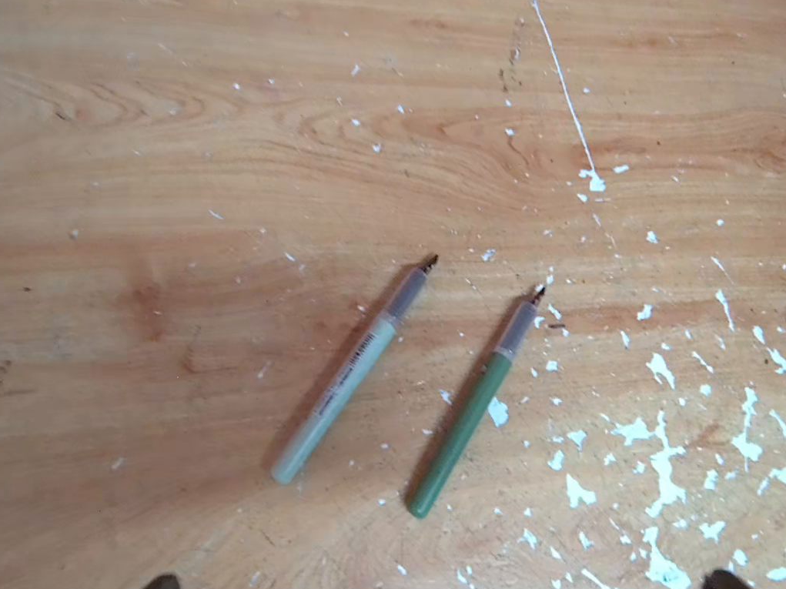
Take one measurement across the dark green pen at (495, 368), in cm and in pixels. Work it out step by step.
True size ≈ 12.3 cm
Endpoints: (414, 515), (542, 286)
Apparent size = √((542 − 414)² + (515 − 286)²) = 262 px
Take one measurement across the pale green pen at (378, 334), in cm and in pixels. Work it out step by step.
True size ≈ 12.4 cm
Endpoints: (277, 481), (434, 254)
Apparent size = √((434 − 277)² + (481 − 254)²) = 276 px
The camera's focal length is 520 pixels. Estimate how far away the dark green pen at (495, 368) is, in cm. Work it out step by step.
Depth = focal length × true size / apparent size = 520 × 12.3 / 262 = 24.4 cm
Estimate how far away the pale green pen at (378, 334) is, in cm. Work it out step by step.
Depth = focal length × true size / apparent size = 520 × 12.4 / 276 = 23.4 cm
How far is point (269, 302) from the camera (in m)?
0.247
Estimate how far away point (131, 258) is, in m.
0.239
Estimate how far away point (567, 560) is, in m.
0.242
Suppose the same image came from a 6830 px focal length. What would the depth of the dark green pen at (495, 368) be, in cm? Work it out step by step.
Depth = focal length × true size / apparent size = 6830 × 12.3 / 262 = 320.6 cm
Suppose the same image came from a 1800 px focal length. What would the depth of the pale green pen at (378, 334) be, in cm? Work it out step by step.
Depth = focal length × true size / apparent size = 1800 × 12.4 / 276 = 80.9 cm
